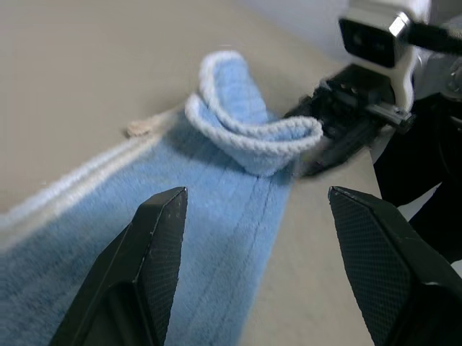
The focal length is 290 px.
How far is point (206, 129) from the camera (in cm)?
16.8
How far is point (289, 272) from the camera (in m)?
0.170
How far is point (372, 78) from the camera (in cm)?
21.0
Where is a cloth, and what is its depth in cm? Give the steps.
Pixel: (229, 114)
Endpoints: (199, 75), (295, 157)
Size in the image = √((295 - 199)² + (157 - 75)²) = 126 px
Actual size ≈ 8.0 cm
Depth = focal length × actual size / size in the image = 290 × 8.0 / 126 = 18.4 cm
